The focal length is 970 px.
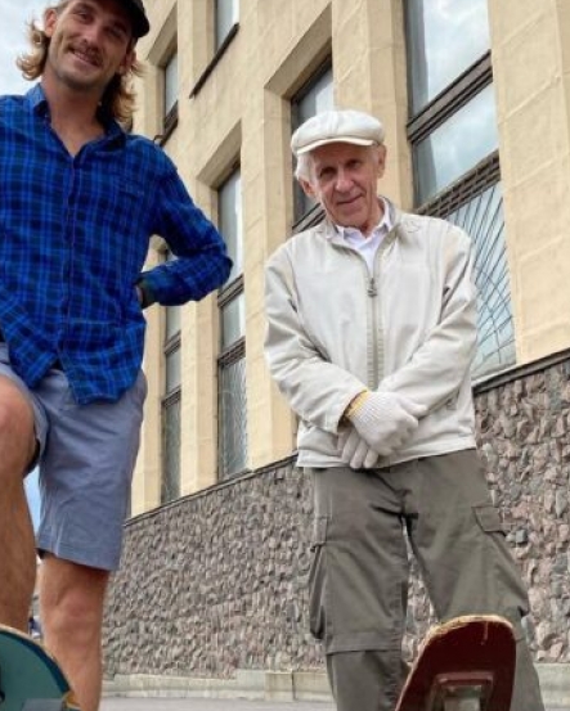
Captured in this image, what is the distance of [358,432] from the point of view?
84.9 inches

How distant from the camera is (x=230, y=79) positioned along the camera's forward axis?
15396mm

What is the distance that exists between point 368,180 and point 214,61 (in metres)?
14.4

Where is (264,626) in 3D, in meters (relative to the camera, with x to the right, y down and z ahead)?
(-0.26, 3.35, 11.87)

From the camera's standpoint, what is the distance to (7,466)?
181cm

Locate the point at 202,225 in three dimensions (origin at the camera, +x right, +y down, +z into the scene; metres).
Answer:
(-0.21, -0.33, 2.49)

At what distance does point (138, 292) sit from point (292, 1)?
463 inches

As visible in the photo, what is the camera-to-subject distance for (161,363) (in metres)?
18.5

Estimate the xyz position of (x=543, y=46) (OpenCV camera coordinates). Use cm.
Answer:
(207, -246, 797)

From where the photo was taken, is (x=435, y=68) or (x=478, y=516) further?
(x=435, y=68)

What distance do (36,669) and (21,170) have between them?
1082 millimetres

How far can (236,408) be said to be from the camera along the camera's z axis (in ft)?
49.3

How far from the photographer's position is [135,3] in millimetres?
2204

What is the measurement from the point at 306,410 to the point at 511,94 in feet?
22.1

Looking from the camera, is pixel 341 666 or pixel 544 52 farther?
pixel 544 52

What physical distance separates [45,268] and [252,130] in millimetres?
12569

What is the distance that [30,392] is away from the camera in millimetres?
1973

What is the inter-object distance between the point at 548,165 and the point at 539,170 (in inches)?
4.0

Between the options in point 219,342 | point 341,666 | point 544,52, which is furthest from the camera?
point 219,342

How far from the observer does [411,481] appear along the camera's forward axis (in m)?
2.20

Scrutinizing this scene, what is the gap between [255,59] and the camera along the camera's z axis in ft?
47.0

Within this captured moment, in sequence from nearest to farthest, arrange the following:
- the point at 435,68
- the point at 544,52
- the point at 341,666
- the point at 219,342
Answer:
1. the point at 341,666
2. the point at 544,52
3. the point at 435,68
4. the point at 219,342
